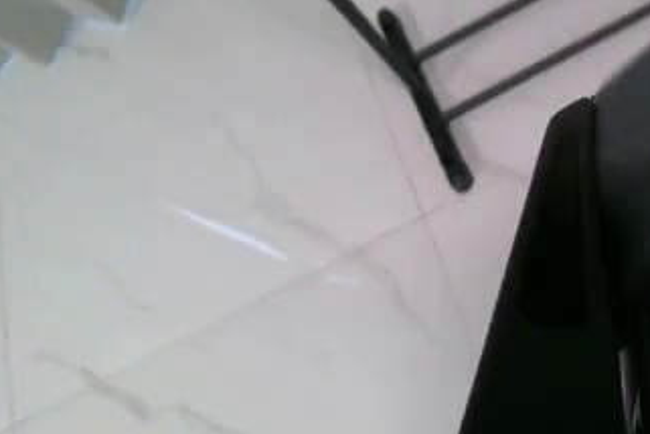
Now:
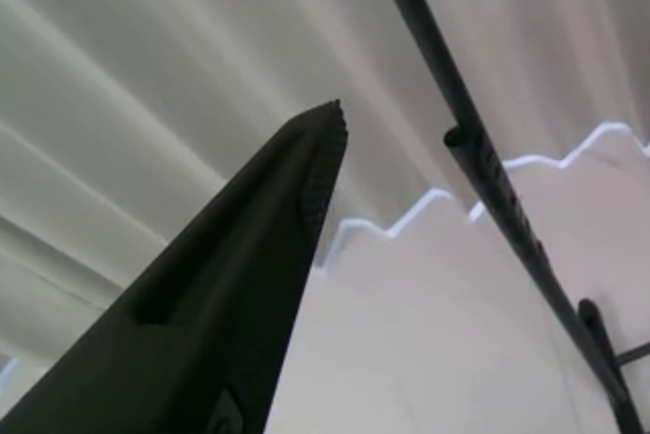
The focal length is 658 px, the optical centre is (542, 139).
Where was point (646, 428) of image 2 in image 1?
[444, 109]
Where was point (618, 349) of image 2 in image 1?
[417, 48]
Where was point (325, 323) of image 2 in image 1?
[135, 73]
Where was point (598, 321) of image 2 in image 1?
[397, 27]
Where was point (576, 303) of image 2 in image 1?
[373, 14]
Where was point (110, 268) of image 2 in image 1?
out of view
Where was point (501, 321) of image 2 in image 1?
[308, 43]
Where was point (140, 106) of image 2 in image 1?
out of view
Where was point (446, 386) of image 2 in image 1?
[262, 106]
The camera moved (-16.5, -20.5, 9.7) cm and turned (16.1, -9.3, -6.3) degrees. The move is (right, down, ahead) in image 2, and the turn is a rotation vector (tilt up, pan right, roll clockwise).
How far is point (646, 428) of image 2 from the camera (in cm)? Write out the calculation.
Same point in image 1: (444, 109)
Lens distortion: small
With the camera's turn undone = (444, 109) rotated by (-16.1, 9.3, 6.3) degrees = (544, 291)
Shift in y = 291 − 428 = -137 px
Pixels from centre = 291 − 139 = 152 px
Depth = (focal length × move down − pixels from centre × move ahead) ÷ shift = (658 × (-20.5) − 152 × 9.7) ÷ (-137) = (-13489 − 1474.4) ÷ (-137) = -14963.4 ÷ (-137) = 109.2 cm
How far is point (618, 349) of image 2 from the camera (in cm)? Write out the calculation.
Same point in image 1: (417, 48)
Lens distortion: small
With the camera's turn undone = (417, 48) rotated by (-16.1, 9.3, 6.3) degrees = (526, 227)
Shift in y = 227 − 349 = -122 px
Pixels from centre = 227 − 139 = 88 px
Depth = (focal length × move down − pixels from centre × move ahead) ÷ shift = (658 × (-20.5) − 88 × 9.7) ÷ (-122) = (-13489 − 853.6) ÷ (-122) = -14342.6 ÷ (-122) = 117.6 cm
